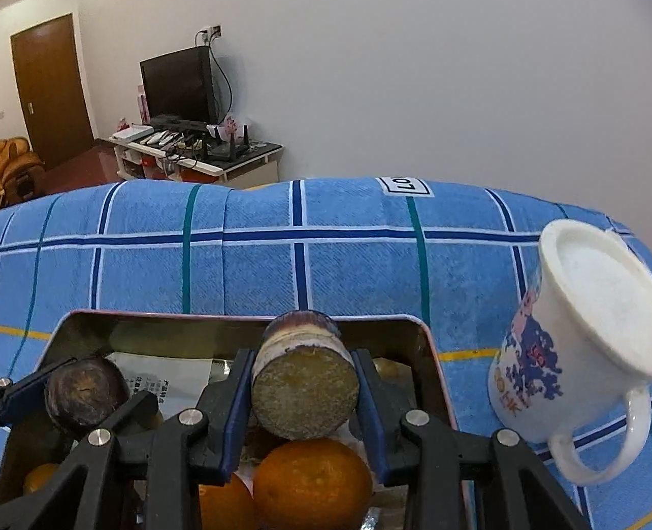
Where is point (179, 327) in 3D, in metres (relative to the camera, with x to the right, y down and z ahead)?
(-0.075, 0.032, 0.145)

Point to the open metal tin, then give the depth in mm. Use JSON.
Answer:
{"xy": [429, 350], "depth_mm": 133}

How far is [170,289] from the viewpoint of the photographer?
18.9cm

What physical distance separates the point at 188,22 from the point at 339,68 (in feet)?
3.64

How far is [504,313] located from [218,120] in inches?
66.81

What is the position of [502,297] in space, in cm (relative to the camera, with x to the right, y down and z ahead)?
(12.4, 2.1, 19.4)

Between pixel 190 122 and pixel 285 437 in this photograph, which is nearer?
pixel 285 437

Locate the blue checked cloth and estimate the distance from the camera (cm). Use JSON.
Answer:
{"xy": [247, 258], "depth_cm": 19.3}

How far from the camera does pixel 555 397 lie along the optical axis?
4.12 inches

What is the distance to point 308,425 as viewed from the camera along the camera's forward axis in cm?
9.7

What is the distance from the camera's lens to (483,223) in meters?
0.21

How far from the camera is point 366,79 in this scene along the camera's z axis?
1013mm

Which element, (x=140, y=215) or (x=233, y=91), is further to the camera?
(x=233, y=91)

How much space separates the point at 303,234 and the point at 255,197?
0.147 ft

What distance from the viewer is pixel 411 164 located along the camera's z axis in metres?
1.10

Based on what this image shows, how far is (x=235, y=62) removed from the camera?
1297mm

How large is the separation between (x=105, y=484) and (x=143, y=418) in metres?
0.07

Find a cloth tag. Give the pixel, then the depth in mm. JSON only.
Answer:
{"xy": [404, 186], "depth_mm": 219}

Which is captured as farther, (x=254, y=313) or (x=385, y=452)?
(x=254, y=313)

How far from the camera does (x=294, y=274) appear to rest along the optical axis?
19.2 cm
